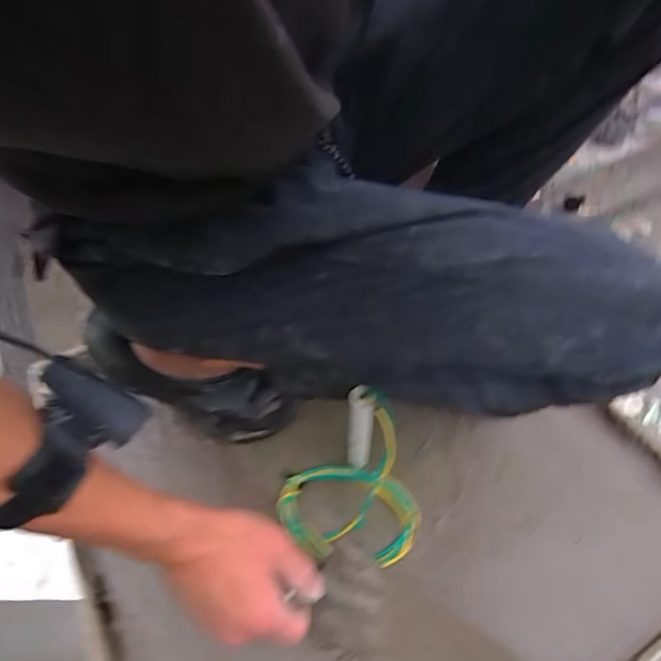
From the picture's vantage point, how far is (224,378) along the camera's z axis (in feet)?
1.711

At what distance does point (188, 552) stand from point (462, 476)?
1.130ft

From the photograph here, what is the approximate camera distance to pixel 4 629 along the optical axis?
1.944 metres

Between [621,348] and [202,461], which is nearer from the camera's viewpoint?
[621,348]

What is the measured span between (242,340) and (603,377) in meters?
0.296

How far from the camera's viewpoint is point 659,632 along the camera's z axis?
1.542ft

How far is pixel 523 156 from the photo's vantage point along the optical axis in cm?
47.9

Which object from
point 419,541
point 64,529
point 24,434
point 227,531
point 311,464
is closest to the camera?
point 24,434

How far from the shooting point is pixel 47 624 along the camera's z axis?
2.034 meters

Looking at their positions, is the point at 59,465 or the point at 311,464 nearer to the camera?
the point at 59,465

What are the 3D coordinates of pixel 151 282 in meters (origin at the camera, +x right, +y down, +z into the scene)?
(-0.135, -0.036, 0.364)

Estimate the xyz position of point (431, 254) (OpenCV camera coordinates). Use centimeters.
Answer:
(7.6, -5.7, 36.1)

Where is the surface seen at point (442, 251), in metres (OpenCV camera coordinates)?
(0.084, -0.059, 0.361)

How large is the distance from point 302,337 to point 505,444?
32.8 centimetres

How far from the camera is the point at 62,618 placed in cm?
206.9

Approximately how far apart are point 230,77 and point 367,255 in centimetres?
15.1

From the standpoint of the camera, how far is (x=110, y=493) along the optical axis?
32.8cm

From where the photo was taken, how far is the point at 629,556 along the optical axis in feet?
1.713

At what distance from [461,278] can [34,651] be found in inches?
96.96

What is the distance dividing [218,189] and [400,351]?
0.184 metres

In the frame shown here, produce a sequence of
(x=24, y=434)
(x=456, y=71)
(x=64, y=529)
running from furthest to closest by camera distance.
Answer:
(x=456, y=71)
(x=64, y=529)
(x=24, y=434)

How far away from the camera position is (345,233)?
14.03 inches

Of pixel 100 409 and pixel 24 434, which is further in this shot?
pixel 100 409
